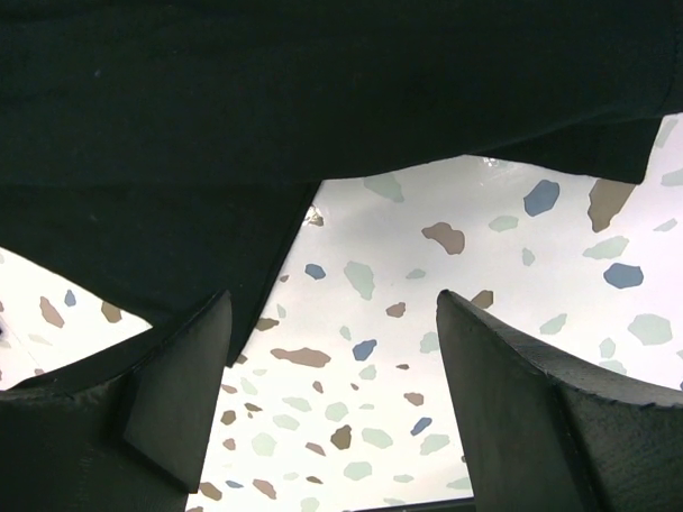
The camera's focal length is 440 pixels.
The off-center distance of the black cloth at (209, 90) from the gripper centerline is 5.0 cm left.
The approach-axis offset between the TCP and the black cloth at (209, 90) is 8.0 cm.
